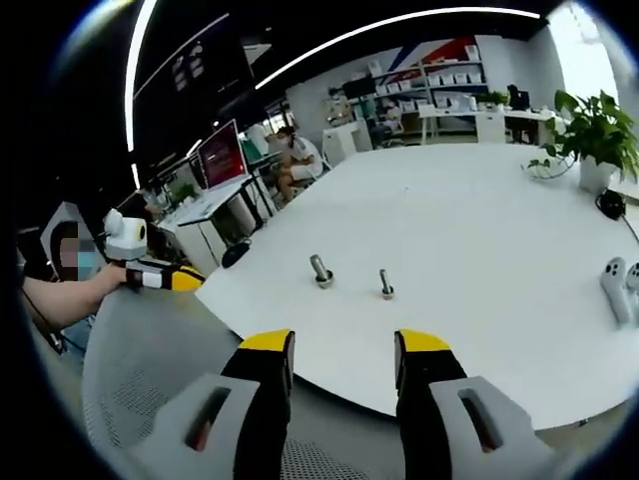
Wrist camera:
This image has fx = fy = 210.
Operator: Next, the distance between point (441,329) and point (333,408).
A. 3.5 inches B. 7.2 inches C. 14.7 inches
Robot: B
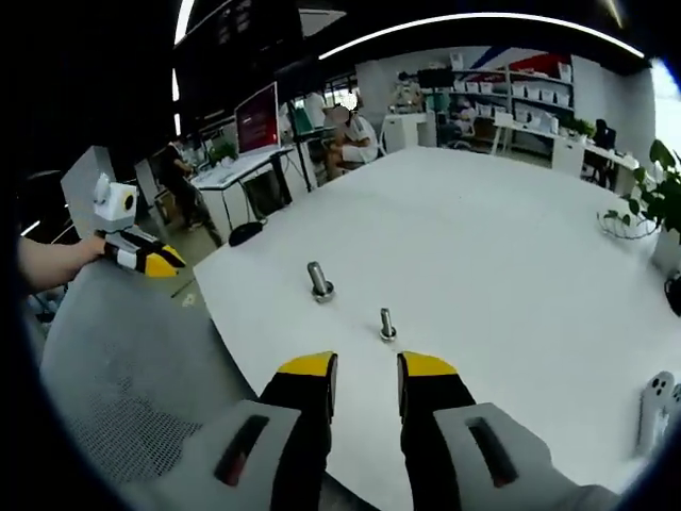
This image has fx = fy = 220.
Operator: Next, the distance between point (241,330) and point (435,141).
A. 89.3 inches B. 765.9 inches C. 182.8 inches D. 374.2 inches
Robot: C
